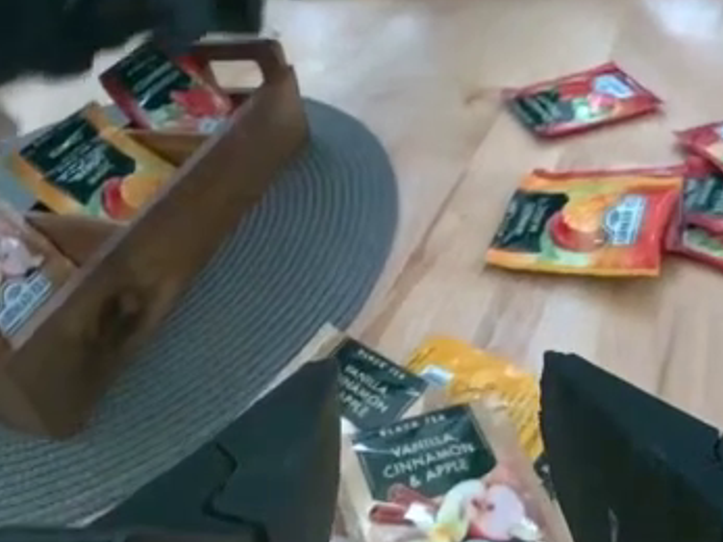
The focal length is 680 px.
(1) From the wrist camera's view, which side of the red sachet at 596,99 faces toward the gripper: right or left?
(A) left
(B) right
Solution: A
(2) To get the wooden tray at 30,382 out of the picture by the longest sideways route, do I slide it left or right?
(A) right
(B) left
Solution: A
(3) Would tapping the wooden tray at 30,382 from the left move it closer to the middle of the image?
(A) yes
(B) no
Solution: A
